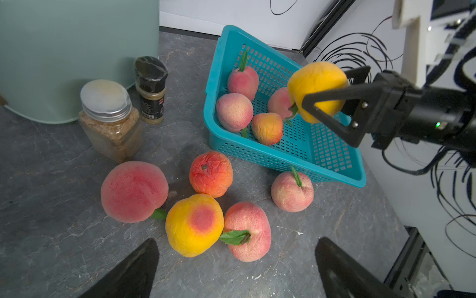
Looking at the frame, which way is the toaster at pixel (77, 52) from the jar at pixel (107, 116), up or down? up
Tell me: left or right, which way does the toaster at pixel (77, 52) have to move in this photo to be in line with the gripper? right
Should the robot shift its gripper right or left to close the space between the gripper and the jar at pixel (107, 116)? left
